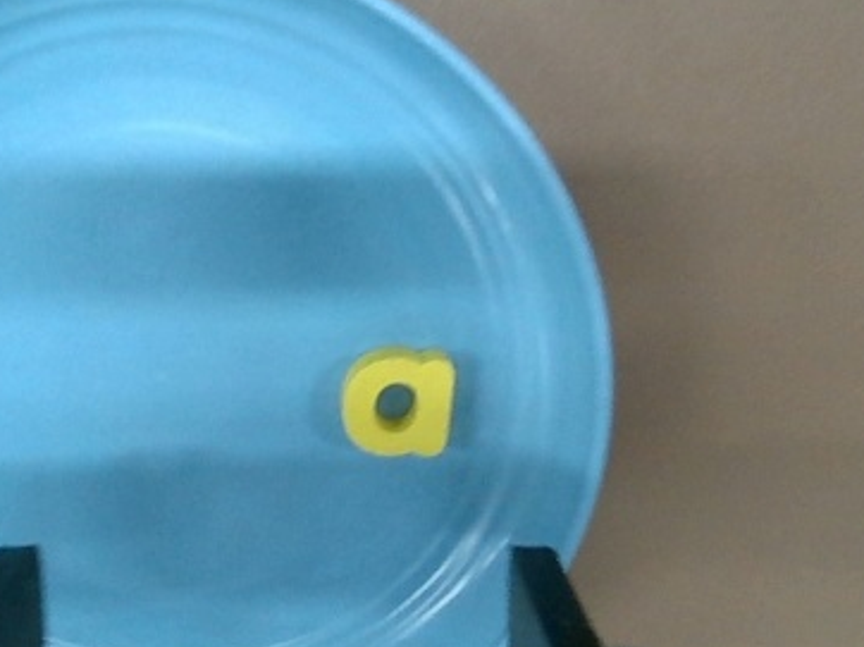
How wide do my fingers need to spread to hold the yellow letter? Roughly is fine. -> 1 inch, roughly.
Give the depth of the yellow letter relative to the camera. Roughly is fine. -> I'd say 8 inches.
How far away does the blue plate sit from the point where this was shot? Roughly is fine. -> Roughly 8 inches from the viewpoint.
